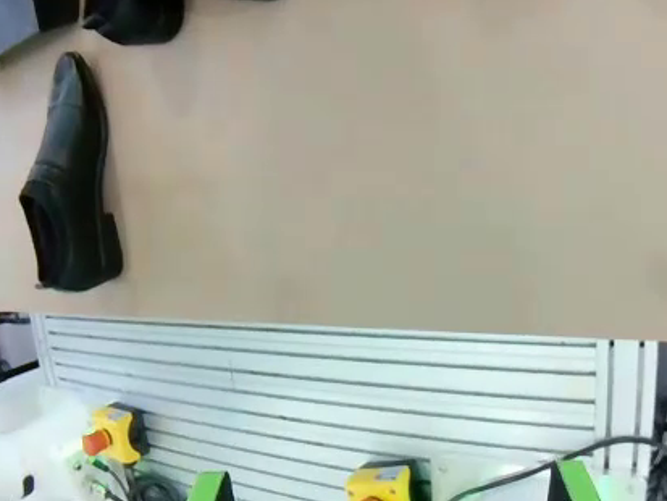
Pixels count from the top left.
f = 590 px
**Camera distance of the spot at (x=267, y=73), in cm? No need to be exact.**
51 cm.

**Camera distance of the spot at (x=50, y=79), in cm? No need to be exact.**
68 cm.

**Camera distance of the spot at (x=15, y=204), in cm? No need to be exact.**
76 cm.

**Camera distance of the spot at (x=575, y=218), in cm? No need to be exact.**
39 cm.

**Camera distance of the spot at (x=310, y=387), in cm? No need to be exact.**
72 cm.

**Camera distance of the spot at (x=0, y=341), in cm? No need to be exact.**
266 cm.

